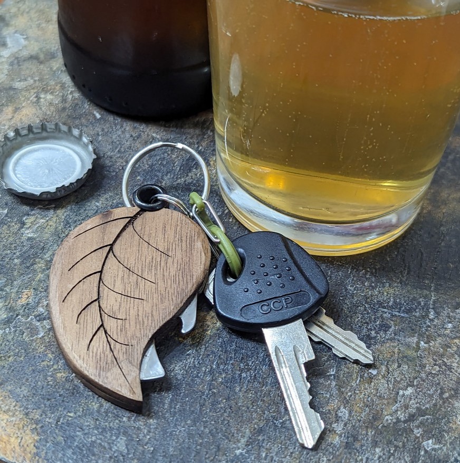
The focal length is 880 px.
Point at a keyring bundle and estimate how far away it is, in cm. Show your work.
Location: (168, 285)
Opposite edges: (51, 267), (371, 354)
Size in pixels = √((371 − 51)² + (354 − 267)²) = 332 px
True size ≈ 9.9 cm
Depth = focal length × true size ÷ size in pixels = 880 × 9.9 ÷ 332 = 26.2 cm
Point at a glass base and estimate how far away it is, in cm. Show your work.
Location: (316, 230)
Opposite edges: (228, 206), (397, 236)
Size in pixels = √((397 − 228)² + (236 − 206)²) = 172 px
True size ≈ 5.6 cm
Depth = focal length × true size ÷ size in pixels = 880 × 5.6 ÷ 172 = 28.7 cm
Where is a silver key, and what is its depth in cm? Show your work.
Location: (325, 333)
Opposite edges: (208, 281), (371, 354)
Size in pixels = √((371 − 208)² + (354 − 281)²) = 179 px
True size ≈ 5.3 cm
Depth = focal length × true size ÷ size in pixels = 880 × 5.3 ÷ 179 = 26.1 cm
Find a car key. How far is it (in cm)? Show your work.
Location: (277, 314)
Opposite edges: (255, 233), (312, 446)
Size in pixels = √((312 − 255)² + (446 − 233)²) = 220 px
True size ≈ 6.5 cm
Depth = focal length × true size ÷ size in pixels = 880 × 6.5 ÷ 220 = 26.0 cm
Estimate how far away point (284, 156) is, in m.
0.264
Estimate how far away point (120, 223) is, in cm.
27.6
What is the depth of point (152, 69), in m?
0.308
